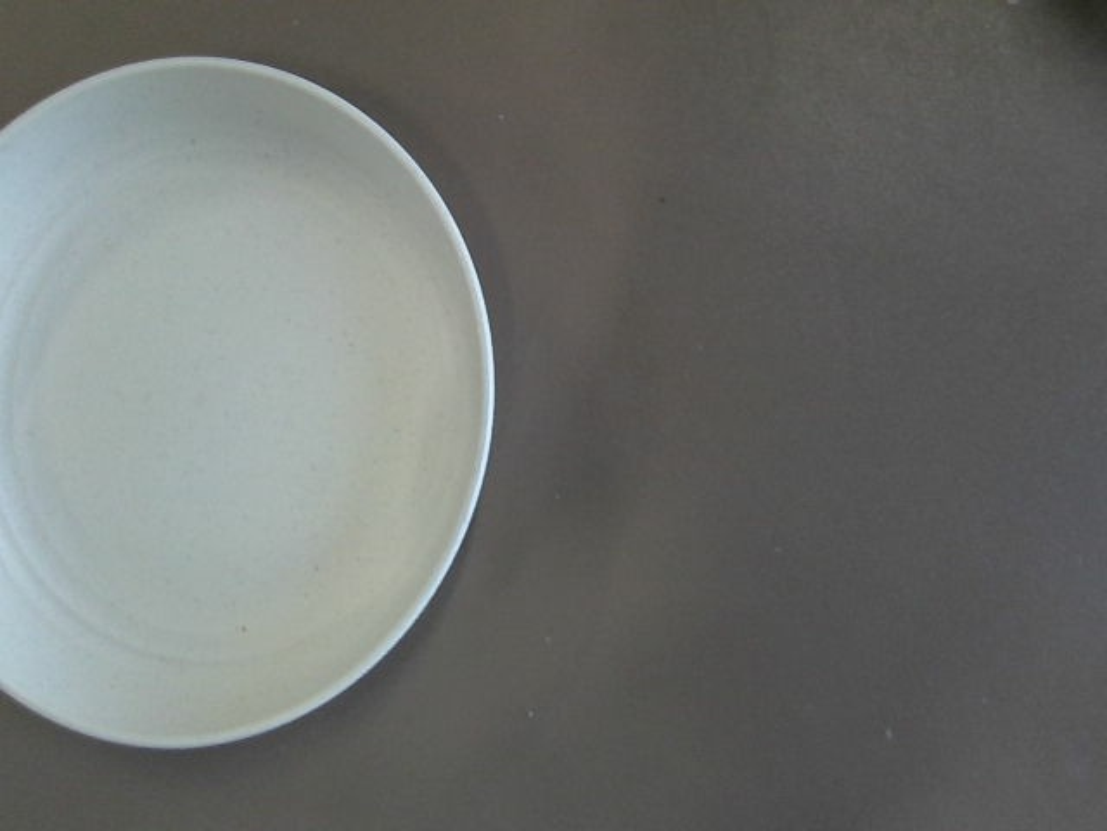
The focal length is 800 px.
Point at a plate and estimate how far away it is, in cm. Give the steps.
Position in the image: (248, 345)
Endpoints: (246, 63), (246, 734)
Apparent span = 734 − 63 = 671 px
Real span ≈ 19.7 cm
Distance = focal length × real span ÷ apparent span = 800 × 19.7 ÷ 671 = 23.5 cm
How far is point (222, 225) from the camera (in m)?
0.261
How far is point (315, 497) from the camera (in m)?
0.251
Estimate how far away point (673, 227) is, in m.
0.235
